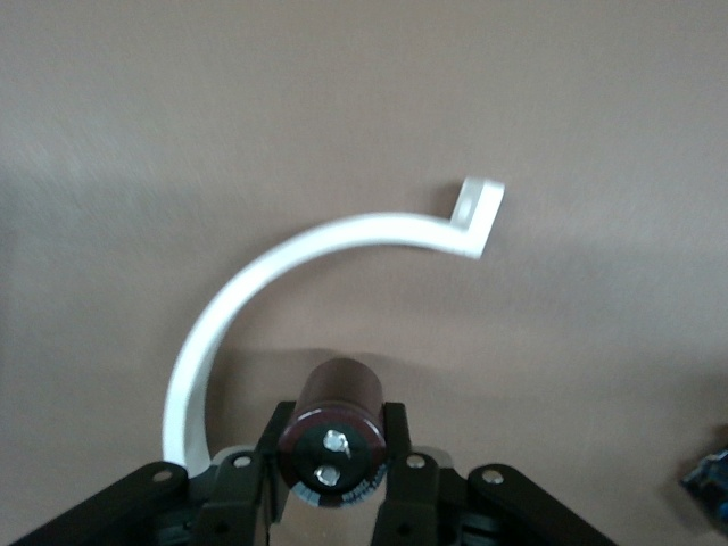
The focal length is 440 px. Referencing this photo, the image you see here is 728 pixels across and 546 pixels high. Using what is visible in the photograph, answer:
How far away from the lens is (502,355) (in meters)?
0.18

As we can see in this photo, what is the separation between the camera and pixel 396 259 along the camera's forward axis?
0.559 ft

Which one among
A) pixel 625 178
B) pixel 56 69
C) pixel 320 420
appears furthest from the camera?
pixel 625 178

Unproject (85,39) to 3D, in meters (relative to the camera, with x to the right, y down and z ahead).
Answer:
(-0.098, -0.083, 0.152)

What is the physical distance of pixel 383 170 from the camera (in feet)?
0.54

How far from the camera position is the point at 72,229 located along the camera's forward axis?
159 millimetres

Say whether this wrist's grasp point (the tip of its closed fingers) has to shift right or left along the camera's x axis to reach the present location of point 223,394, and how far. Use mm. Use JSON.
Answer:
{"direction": "left", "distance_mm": 46}

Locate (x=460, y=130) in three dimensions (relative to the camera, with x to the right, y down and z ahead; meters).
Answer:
(0.035, -0.056, 0.166)

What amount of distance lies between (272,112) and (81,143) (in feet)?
0.23

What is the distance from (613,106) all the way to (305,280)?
0.14 m

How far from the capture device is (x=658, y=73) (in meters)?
0.17

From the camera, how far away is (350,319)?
172mm

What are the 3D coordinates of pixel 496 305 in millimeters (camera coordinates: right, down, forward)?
(51, 11, 176)

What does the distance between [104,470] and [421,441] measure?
0.413ft

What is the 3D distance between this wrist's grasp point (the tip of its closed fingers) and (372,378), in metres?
0.03

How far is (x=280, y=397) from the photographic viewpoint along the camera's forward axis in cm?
17.3

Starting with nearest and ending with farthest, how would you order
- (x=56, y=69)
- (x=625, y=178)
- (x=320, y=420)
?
1. (x=320, y=420)
2. (x=56, y=69)
3. (x=625, y=178)

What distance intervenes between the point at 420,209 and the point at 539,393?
9.1 centimetres

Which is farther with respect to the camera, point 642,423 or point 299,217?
point 642,423

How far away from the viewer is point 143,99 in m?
0.16

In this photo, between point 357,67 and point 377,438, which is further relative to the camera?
point 357,67

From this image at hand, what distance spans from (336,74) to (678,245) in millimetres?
153

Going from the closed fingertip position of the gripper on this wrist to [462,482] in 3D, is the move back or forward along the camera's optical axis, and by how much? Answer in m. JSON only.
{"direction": "back", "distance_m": 0.048}

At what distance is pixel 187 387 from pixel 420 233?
0.09 metres

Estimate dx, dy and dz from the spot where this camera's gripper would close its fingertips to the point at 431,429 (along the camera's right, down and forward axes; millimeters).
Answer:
(37, 0, 16)

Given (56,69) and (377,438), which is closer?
(377,438)

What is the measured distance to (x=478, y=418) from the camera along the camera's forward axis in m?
0.18
